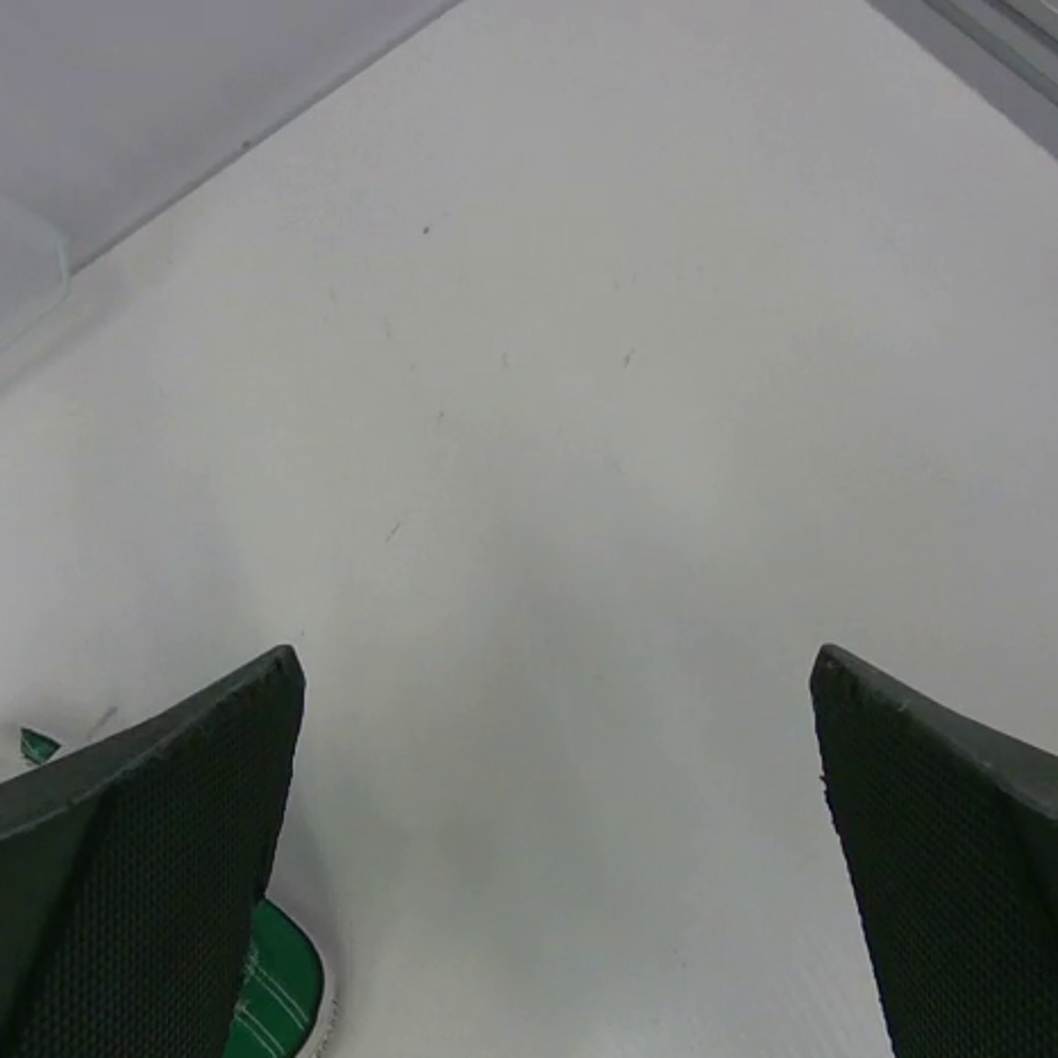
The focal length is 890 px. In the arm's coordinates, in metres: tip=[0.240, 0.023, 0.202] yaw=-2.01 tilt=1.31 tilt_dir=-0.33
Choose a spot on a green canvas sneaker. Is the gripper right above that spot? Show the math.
Green canvas sneaker: pixel (287, 993)
Where the gripper would land: (756, 812)
Offset right in the image ≈ -0.163 m
Offset up in the image ≈ -0.058 m
Image right, in the arm's axes = (cos(yaw), sin(yaw)) = (cos(-2.01), sin(-2.01)) = (-0.425, -0.905)
Image up, in the arm's axes = (-sin(yaw), cos(yaw)) = (0.905, -0.425)
Move = offset right × image right + offset up × image up = -0.163 × (-0.425, -0.905) + (-0.058) × (0.905, -0.425) = (0.017, 0.172) m
Goal = tip + move = (0.240, 0.023) + (0.017, 0.172) = (0.257, 0.195) m
Distance to move = √(0.017² + 0.172²) = 0.173 m
Lined up (within 0.02 m)? 0.173 ≥ 0.02, so no
